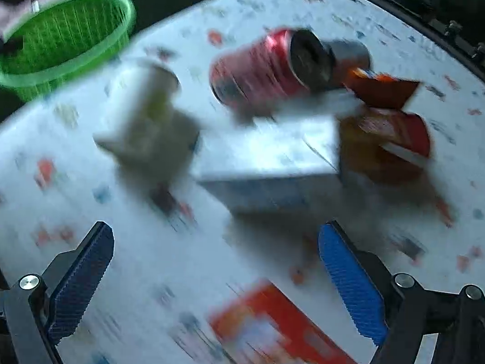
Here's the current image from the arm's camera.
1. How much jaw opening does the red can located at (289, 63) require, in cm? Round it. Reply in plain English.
The red can located at (289, 63): about 5 cm.
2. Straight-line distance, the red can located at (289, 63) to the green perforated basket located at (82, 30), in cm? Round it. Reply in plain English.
Around 49 cm, point to point.
